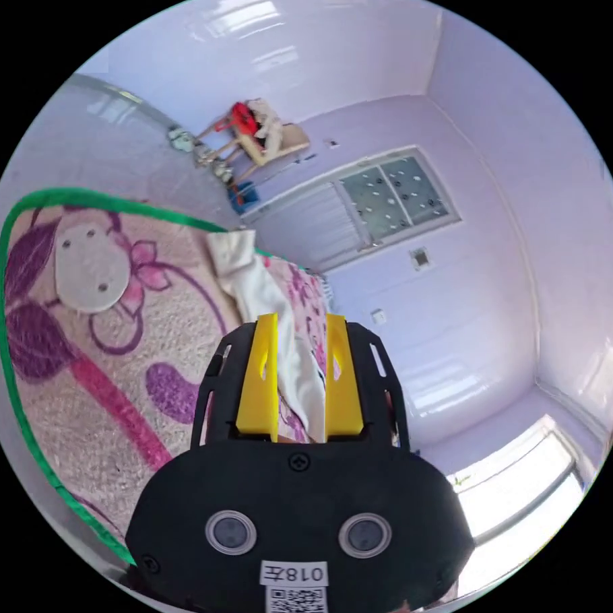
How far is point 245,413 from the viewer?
0.205ft

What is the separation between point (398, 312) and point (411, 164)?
1.474 meters

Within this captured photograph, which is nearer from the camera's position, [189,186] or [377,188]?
[189,186]

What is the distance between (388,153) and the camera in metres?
1.373

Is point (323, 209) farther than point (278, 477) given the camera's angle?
Yes

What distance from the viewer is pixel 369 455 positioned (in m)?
0.044

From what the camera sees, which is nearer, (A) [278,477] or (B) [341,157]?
(A) [278,477]

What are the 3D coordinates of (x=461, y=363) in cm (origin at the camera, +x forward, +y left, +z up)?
(141.4, -151.1, -53.2)

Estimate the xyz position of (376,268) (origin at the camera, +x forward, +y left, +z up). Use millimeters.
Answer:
(1543, -602, 329)

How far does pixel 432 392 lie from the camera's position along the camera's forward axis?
150.1cm

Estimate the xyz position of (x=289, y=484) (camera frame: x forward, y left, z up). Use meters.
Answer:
(0.038, 0.004, -0.049)

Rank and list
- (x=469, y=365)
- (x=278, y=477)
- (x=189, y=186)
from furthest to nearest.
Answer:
1. (x=469, y=365)
2. (x=189, y=186)
3. (x=278, y=477)

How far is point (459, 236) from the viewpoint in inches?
52.78

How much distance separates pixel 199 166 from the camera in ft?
4.155

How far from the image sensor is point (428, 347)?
1487 millimetres

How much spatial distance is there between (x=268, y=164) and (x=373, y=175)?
1029 mm

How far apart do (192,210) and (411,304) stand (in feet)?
6.150

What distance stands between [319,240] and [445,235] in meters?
1.169

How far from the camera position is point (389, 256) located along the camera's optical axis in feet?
4.957

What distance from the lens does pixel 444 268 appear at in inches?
55.30

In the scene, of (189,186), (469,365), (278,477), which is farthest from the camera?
(469,365)

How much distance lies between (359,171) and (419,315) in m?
1.440

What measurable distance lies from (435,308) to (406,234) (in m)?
0.699
